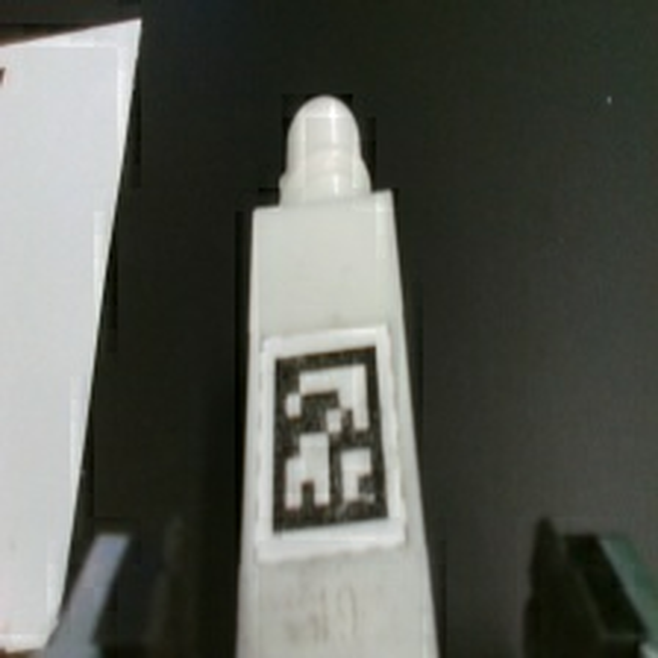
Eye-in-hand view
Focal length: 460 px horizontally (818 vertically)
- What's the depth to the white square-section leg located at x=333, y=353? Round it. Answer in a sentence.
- It's roughly 9 cm from the lens.
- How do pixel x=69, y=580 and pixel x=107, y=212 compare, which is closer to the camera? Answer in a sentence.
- That would be pixel x=69, y=580.
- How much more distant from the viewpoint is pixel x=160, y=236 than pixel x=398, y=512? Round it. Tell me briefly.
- 6 cm more distance.
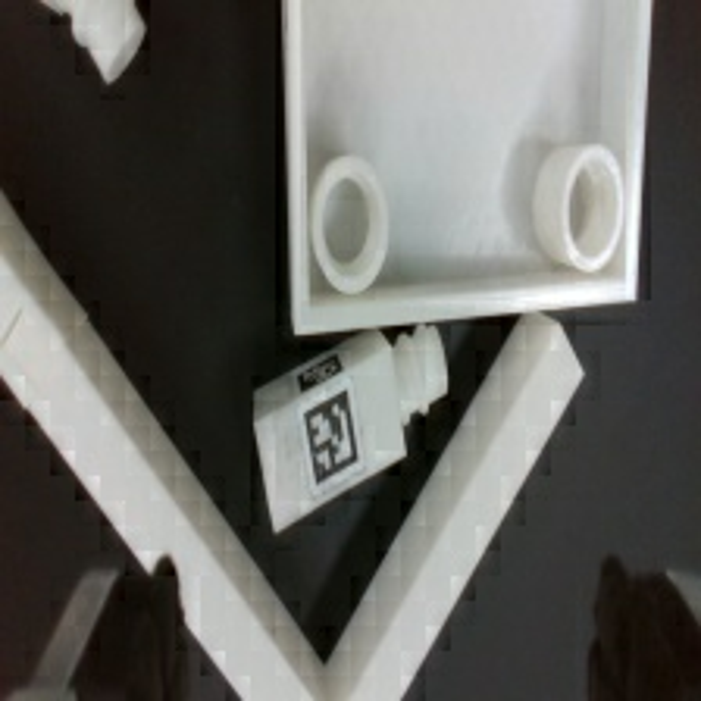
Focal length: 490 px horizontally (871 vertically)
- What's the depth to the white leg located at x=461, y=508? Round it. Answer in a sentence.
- It's roughly 23 cm from the lens.
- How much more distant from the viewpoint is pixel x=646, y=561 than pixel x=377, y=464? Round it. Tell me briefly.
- 7 cm more distance.
